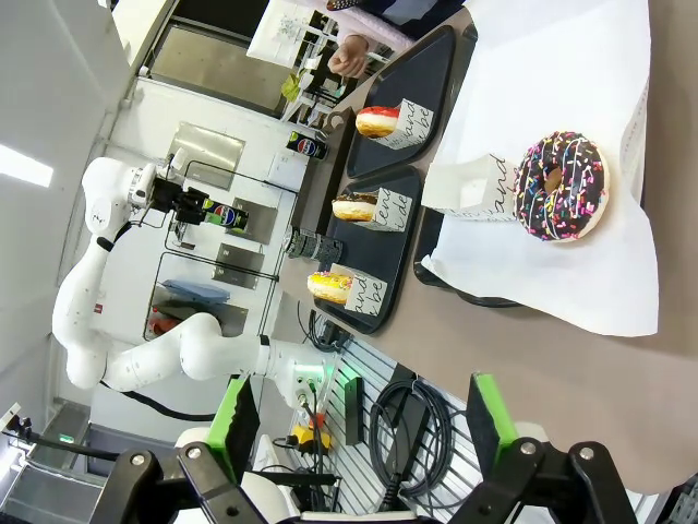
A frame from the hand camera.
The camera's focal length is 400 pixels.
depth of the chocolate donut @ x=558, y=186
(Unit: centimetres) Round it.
27 centimetres.

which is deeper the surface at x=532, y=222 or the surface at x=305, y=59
The surface at x=305, y=59.

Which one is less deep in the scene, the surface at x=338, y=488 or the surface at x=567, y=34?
The surface at x=567, y=34.

